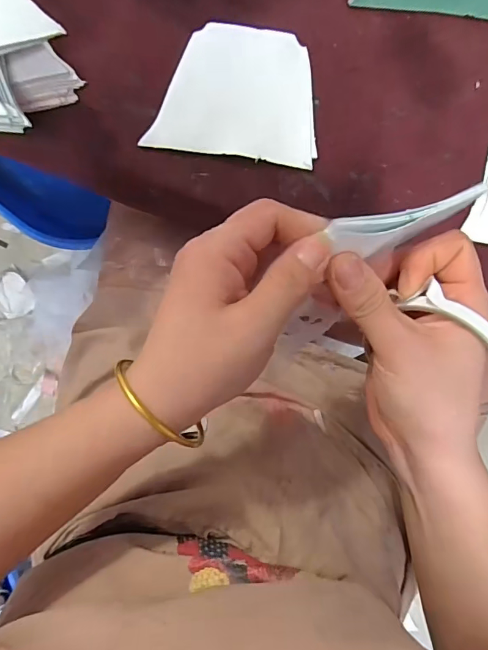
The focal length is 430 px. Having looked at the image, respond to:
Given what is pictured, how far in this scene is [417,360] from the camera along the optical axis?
20.5cm

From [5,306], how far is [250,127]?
862 millimetres

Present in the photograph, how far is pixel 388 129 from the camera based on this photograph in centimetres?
32.5

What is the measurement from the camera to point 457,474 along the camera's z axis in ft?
0.70

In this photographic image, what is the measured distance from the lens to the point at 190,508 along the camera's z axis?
0.28 m

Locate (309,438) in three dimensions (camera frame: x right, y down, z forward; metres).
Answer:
(0.057, 0.100, 0.375)

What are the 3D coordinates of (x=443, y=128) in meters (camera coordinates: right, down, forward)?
(0.150, -0.148, 0.323)

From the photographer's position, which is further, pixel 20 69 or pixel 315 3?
pixel 315 3

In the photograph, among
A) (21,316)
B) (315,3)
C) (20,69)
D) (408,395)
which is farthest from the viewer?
(21,316)

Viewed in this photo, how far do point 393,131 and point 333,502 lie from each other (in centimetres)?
28.4

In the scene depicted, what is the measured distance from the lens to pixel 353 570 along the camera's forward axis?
0.30m

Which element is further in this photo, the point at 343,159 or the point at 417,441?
the point at 343,159

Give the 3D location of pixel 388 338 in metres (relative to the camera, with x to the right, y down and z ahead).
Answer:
(0.071, 0.006, 0.210)

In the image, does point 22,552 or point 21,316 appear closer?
point 22,552

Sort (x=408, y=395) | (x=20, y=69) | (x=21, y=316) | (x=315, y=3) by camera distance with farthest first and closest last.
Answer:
(x=21, y=316) → (x=315, y=3) → (x=20, y=69) → (x=408, y=395)

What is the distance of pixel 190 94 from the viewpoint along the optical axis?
1.018 ft

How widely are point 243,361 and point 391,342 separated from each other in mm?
76

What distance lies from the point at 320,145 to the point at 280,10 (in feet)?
0.32

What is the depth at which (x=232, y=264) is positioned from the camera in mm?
191

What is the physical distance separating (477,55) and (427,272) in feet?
0.74

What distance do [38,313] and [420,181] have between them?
86.8 cm

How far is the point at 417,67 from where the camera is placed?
1.056 feet

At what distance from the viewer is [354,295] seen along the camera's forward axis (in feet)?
0.71
